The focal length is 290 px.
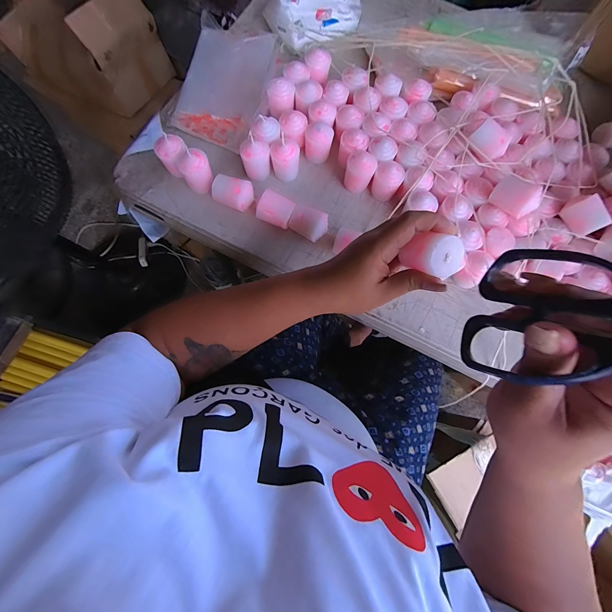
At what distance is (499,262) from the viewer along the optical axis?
0.188m

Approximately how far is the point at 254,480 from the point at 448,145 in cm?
43.9

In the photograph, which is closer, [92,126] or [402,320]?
[402,320]

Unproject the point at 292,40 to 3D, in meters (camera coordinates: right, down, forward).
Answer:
(-0.020, -0.416, 0.457)

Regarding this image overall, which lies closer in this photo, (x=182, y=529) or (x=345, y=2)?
(x=182, y=529)

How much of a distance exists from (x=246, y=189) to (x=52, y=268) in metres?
1.151

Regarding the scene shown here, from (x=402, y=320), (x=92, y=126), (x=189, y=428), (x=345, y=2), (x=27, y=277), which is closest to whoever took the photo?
(x=189, y=428)

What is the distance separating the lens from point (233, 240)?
0.387 meters

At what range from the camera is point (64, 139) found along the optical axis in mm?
1184

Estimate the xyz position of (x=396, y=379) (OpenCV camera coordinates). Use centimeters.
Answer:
(15.7, 12.8, 50.6)

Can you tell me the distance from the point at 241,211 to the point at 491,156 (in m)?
0.326

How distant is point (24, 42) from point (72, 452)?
1.612 metres

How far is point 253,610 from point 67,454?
12.4cm

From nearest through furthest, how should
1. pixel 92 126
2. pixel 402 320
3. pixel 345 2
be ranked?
1. pixel 402 320
2. pixel 345 2
3. pixel 92 126

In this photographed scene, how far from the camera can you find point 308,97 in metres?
0.406

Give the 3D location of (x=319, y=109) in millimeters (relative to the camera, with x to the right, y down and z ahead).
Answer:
(18, -263, 391)

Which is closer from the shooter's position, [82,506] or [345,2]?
[82,506]

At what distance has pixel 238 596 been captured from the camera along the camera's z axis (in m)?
0.146

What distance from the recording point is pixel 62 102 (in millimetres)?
1138

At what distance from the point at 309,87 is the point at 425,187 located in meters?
0.210

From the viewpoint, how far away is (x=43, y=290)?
112.0 centimetres

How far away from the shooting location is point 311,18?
458 millimetres

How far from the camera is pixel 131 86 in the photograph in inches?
39.64
